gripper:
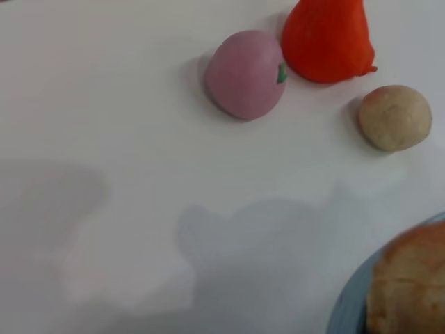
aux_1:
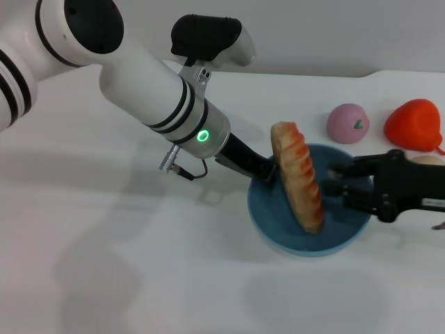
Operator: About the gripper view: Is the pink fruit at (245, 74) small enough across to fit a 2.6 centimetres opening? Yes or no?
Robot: No.
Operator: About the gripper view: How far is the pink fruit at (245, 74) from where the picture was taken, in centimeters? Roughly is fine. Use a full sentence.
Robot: The estimated depth of the pink fruit at (245, 74) from the camera is 30 centimetres.
